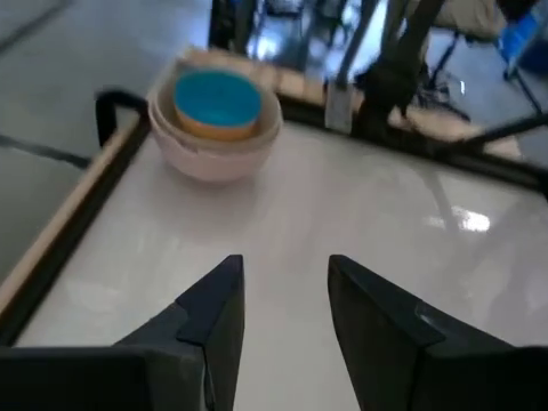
is there a teal bowl here
(Y/N)

Y

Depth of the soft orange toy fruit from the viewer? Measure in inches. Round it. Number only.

not in this picture

Could you figure out which of the spot at (x=39, y=99) and the spot at (x=324, y=177) is farther away?

spot at (x=39, y=99)

Distance of the spot at (x=397, y=87) from the lens? Measure in inches. Round it. Number only.

23

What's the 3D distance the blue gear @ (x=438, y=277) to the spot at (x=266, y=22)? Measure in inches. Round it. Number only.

not in view

